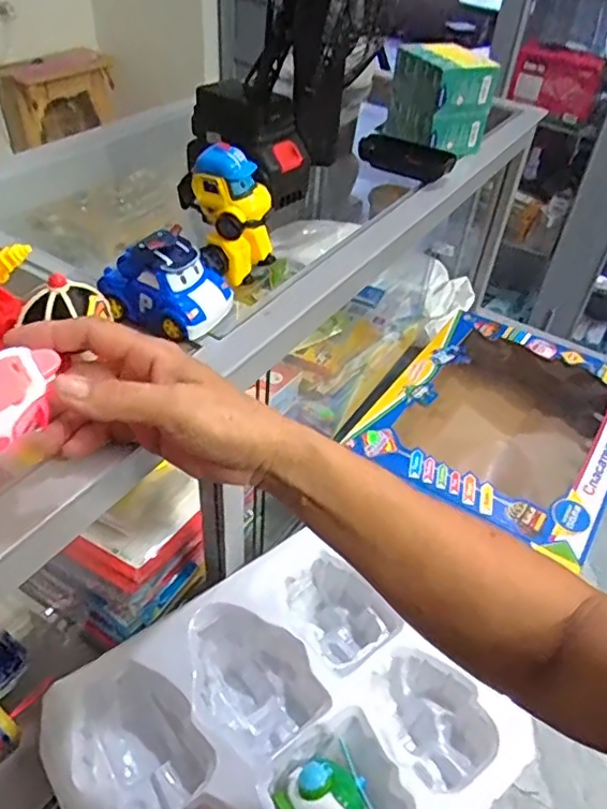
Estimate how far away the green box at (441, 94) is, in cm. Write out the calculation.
Opposite edges: (453, 43), (422, 145)
Physical span ≈ 13.5 cm
Span in the image = √((453 − 422)² + (145 − 43)²) = 107 px
Focal length ≈ 610 px
Distance = focal length × physical span ÷ span in the image = 610 × 13.5 ÷ 107 = 77.0 cm
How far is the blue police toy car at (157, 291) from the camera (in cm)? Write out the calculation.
Opposite edges: (125, 249), (203, 337)
Physical span ≈ 8.7 cm
Span in the image = √((203 − 125)² + (337 − 249)²) = 118 px
Distance = focal length × physical span ÷ span in the image = 610 × 8.7 ÷ 118 = 45.0 cm
